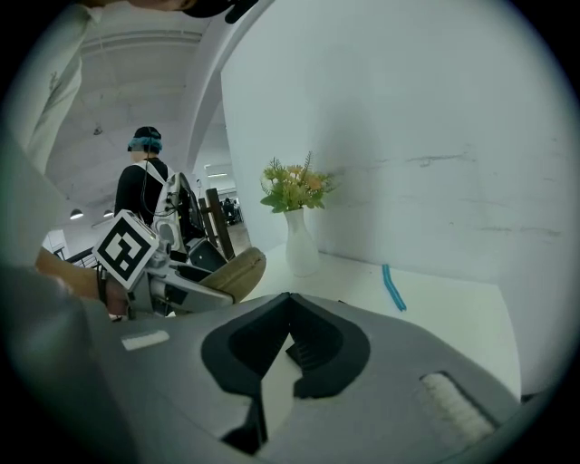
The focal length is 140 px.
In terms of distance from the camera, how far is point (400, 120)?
0.209 metres

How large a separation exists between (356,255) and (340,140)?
344 mm

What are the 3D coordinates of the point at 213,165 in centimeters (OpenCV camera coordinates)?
(-220.9, -182.4, 340.7)

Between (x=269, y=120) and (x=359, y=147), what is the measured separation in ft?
1.326

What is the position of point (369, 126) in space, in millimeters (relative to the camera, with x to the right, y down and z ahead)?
(193, -254, 264)

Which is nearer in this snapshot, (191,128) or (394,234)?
(394,234)

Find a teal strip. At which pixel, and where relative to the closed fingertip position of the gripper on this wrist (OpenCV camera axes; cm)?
[391, 286], offset (23.7, 7.8, 15.1)

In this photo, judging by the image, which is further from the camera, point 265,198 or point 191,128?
point 191,128

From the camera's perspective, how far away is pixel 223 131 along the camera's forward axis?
10.192 ft

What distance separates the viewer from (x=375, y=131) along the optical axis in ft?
0.850

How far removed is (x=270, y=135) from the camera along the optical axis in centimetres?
50.8

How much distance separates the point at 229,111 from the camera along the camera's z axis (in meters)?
0.686

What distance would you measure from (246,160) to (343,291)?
75.5 cm

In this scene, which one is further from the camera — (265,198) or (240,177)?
(240,177)

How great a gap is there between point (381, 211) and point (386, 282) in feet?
0.583

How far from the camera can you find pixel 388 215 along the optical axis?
30.6cm

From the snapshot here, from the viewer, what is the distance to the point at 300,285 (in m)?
0.359

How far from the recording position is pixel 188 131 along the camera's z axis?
1.526m
